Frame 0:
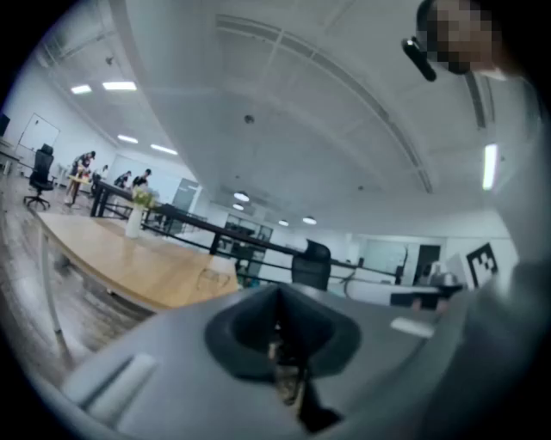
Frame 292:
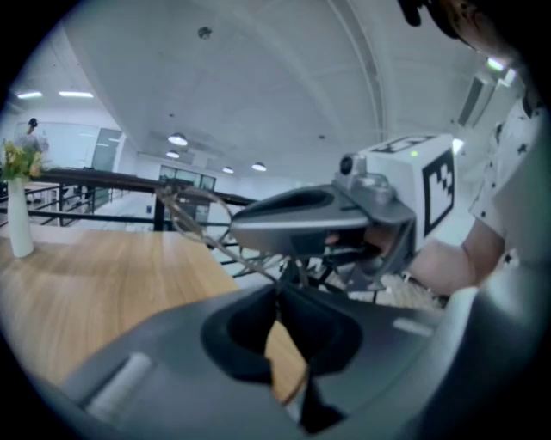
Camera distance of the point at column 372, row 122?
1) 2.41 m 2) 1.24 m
1
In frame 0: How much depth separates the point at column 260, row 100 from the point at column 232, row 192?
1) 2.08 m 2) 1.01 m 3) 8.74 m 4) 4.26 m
4
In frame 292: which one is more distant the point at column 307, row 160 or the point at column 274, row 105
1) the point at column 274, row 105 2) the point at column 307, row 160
2
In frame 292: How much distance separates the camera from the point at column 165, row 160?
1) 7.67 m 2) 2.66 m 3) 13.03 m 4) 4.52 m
4
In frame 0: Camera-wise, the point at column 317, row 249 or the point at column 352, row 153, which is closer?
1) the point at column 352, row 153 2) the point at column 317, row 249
2
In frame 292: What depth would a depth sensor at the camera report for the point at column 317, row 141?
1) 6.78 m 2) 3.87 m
2
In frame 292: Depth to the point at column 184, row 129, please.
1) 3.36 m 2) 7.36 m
1
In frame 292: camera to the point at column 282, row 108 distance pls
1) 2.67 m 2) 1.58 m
1
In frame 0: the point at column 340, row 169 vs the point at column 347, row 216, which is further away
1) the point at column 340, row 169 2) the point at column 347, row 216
2
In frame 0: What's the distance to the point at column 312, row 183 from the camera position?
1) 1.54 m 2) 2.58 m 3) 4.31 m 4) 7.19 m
3
